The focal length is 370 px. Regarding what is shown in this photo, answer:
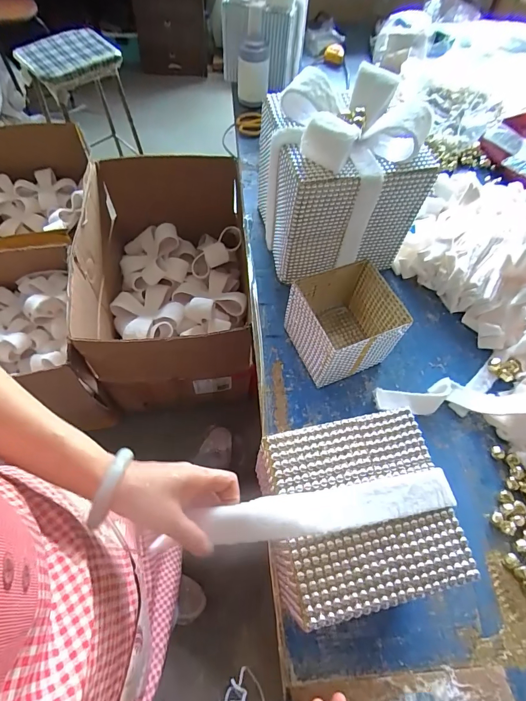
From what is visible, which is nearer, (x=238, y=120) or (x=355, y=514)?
(x=355, y=514)

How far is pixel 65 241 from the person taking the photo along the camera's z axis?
120.9 cm

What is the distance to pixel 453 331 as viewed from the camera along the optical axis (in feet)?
2.870

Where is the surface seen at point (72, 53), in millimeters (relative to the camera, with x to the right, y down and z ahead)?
(-871, -1358, 1712)

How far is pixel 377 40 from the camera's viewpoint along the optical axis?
1833 millimetres

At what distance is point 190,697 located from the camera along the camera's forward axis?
3.528 ft

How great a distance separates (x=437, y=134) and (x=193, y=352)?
3.744ft

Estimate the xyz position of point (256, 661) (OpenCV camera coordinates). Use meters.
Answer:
(-0.019, 0.915, 1.103)

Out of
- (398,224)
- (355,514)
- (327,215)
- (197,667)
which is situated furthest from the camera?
(197,667)

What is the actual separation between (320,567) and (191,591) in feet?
2.976

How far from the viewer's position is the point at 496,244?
92.2 cm

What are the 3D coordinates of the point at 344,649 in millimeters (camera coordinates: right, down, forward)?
(118, 431, 540)

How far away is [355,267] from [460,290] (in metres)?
0.315

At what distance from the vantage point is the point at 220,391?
4.429 feet

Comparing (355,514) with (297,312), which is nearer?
(355,514)

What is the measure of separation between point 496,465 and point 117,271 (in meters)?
1.479

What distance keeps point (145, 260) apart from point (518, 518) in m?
1.432

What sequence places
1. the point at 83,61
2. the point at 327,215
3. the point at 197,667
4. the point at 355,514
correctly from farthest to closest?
the point at 83,61 > the point at 197,667 > the point at 327,215 > the point at 355,514

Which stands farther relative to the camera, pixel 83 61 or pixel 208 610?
pixel 83 61

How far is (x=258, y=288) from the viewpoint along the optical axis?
831 mm

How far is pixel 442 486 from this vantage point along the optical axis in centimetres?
45.5

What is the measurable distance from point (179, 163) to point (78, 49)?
0.972 m

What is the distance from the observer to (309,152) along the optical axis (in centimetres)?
67.2
